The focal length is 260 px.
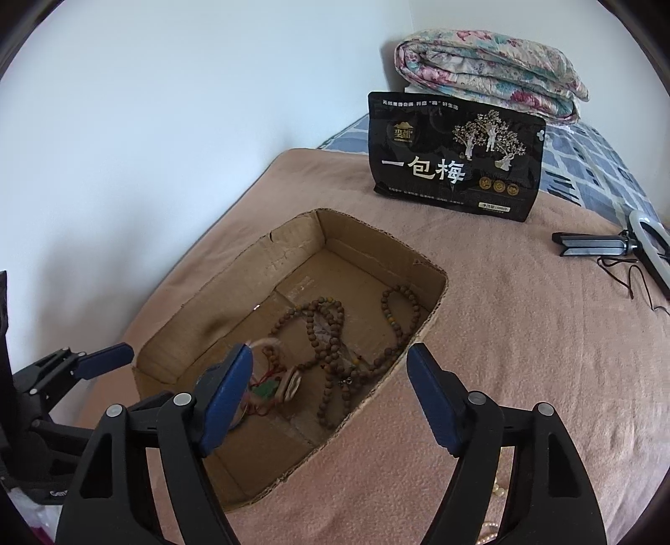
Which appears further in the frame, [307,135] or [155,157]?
[307,135]

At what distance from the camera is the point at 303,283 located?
0.278 meters

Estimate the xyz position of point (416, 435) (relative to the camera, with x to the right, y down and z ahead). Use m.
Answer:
(0.068, 0.124, 0.169)

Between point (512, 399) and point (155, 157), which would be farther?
point (155, 157)

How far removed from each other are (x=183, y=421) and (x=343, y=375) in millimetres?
162

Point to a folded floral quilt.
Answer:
[490, 71]

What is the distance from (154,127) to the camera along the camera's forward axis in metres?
0.259

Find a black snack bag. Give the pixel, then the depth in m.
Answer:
(456, 159), 0.271 m

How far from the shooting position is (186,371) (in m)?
0.234

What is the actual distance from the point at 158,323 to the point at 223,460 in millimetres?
208

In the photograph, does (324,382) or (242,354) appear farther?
(324,382)

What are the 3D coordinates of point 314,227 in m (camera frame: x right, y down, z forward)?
(-0.018, -0.057, 0.280)

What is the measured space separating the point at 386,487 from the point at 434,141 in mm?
364

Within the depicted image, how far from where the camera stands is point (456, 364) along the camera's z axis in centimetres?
19.8

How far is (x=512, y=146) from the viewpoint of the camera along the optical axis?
227 mm

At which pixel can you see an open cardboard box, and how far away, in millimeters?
(234,276), 244 millimeters

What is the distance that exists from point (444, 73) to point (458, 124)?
69.3 centimetres

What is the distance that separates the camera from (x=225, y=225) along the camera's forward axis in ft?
1.286

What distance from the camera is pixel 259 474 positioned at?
16.2cm

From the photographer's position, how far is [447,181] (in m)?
0.292
